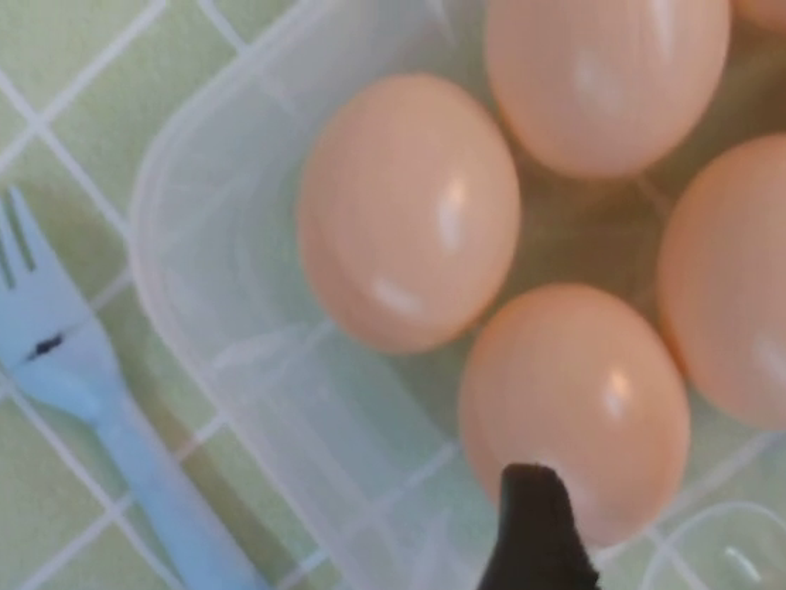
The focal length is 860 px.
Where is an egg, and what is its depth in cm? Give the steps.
Position in the image: (409, 197)
Edge pixels: (321, 301), (496, 126)
Size in the image = √((496 - 321)² + (301 - 126)²) = 247 px
Physical size ≈ 4.7 cm
Distance = focal length × physical size / size in the image = 860 × 4.7 / 247 = 16.4 cm
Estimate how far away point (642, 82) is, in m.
0.145
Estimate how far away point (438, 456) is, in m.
0.201
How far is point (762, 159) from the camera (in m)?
0.146
